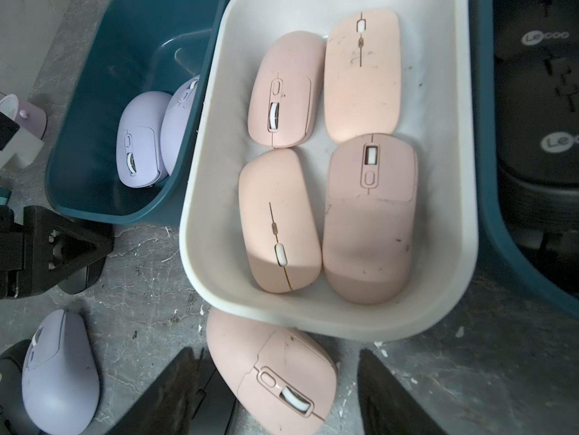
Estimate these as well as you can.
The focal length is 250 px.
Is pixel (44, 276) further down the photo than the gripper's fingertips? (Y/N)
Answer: N
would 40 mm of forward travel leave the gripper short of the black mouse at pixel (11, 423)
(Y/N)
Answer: Y
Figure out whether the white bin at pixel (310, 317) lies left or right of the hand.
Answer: right
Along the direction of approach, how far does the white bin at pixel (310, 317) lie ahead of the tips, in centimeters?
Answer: 3.1 cm
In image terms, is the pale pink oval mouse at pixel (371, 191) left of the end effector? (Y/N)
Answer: N
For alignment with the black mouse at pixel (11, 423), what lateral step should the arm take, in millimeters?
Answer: 253 mm left
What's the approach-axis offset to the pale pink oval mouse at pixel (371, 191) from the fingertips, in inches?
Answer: 3.2 in
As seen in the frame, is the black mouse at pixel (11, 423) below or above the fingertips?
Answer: below
